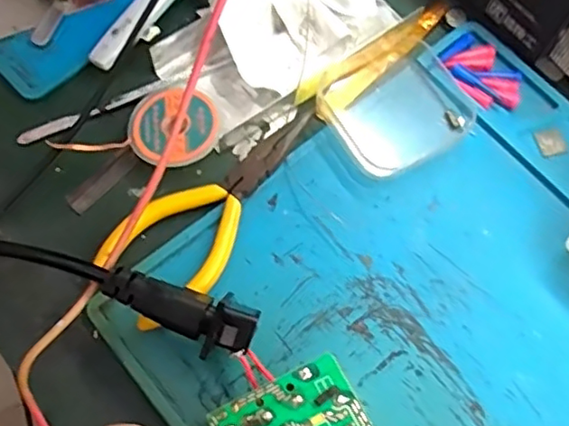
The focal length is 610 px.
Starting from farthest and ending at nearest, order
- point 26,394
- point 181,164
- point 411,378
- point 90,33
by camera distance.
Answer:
point 90,33, point 181,164, point 411,378, point 26,394

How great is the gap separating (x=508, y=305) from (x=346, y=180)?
3.70 inches

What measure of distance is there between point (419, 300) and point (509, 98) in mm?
116

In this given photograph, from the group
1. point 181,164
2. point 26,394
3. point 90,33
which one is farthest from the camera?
point 90,33

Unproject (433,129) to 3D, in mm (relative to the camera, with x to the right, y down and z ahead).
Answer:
(73, -40, 310)

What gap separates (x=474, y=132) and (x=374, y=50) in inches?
2.60

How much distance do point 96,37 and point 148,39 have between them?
0.03 meters

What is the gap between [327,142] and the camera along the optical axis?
12.04 inches

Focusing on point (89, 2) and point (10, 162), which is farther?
point (89, 2)

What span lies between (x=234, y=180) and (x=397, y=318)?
0.321 ft

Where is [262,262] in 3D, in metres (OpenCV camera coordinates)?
(-0.010, 0.023, 0.279)

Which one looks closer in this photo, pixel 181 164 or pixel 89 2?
pixel 181 164

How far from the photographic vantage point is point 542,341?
0.27 metres

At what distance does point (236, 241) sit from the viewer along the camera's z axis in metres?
0.28

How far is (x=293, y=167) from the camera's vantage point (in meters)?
0.30

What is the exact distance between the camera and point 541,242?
289mm

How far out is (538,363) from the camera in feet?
0.88

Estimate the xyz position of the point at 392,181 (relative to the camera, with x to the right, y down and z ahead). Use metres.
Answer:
(0.052, -0.014, 0.299)

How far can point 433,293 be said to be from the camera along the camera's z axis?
0.28 meters

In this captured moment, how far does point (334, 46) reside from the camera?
0.32 metres

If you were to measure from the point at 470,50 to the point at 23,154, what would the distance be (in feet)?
0.75

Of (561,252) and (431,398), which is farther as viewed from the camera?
(561,252)

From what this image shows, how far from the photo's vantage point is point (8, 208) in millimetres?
280
